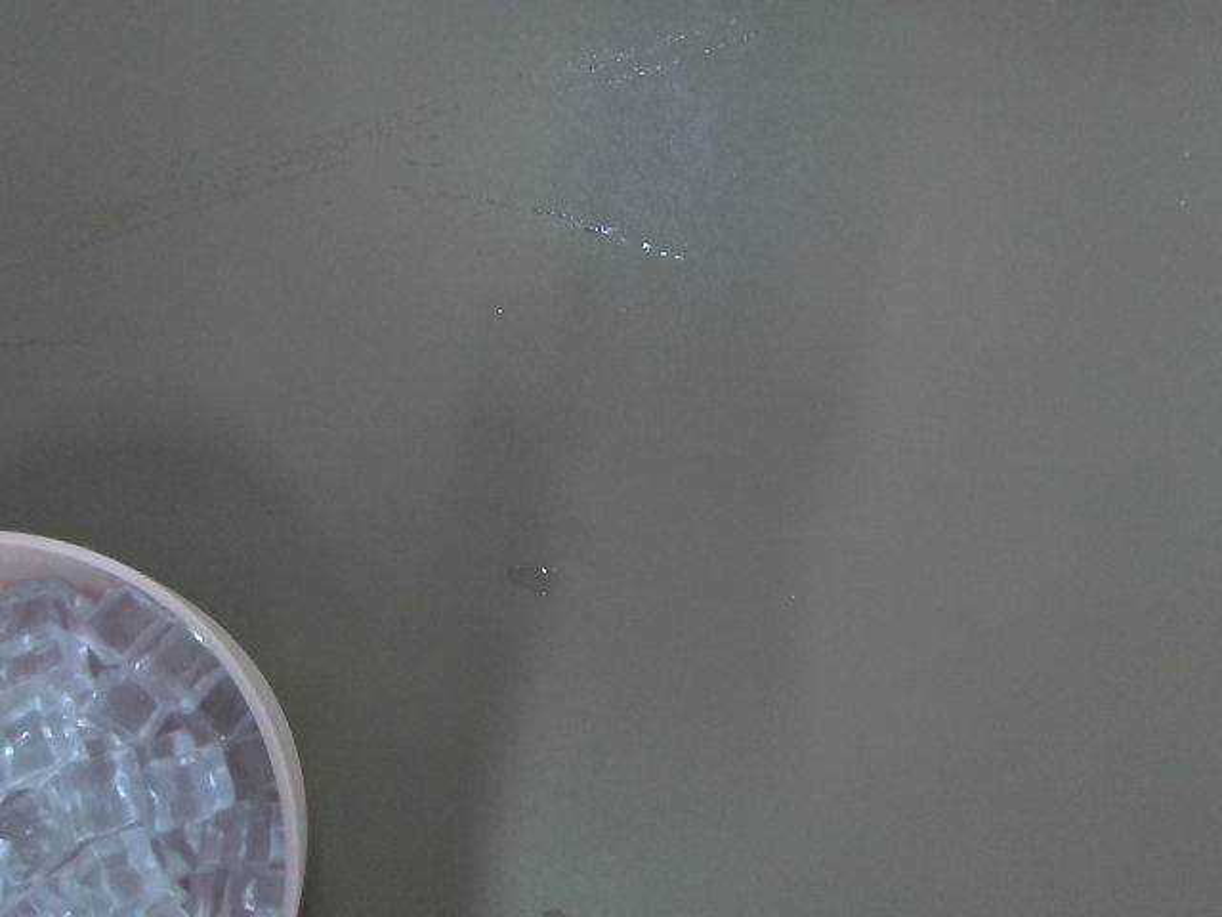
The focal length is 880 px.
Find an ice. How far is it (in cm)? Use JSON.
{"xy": [188, 784], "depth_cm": 29.5}
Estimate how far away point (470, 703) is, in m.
0.358
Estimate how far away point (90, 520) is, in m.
0.360
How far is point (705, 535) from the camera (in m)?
0.373
